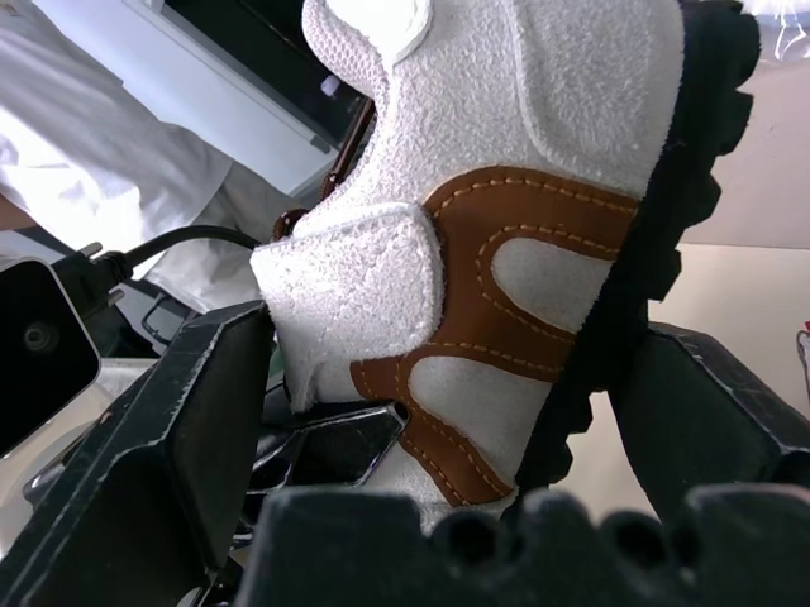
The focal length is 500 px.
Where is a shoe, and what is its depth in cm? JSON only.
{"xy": [471, 283], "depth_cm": 7.9}
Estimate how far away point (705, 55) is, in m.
0.074
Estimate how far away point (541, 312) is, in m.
0.081
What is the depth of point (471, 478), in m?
0.089
